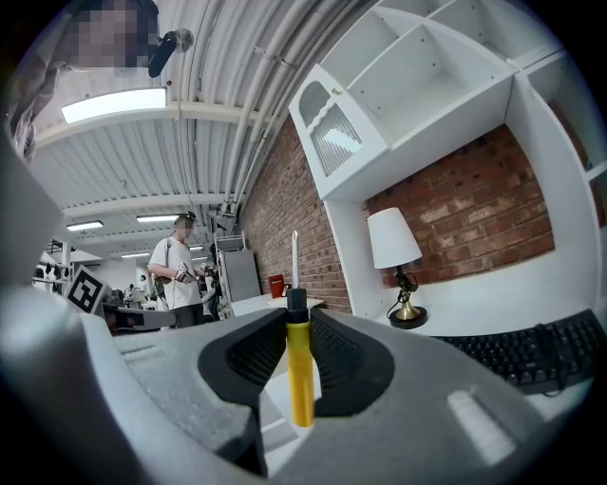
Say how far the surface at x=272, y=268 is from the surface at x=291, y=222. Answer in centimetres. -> 82
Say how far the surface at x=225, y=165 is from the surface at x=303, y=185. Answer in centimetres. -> 182
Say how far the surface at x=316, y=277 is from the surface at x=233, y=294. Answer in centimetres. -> 161
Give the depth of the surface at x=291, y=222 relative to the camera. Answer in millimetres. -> 1375
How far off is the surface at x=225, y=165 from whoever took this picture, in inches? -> 82
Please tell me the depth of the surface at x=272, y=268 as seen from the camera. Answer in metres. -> 1.91
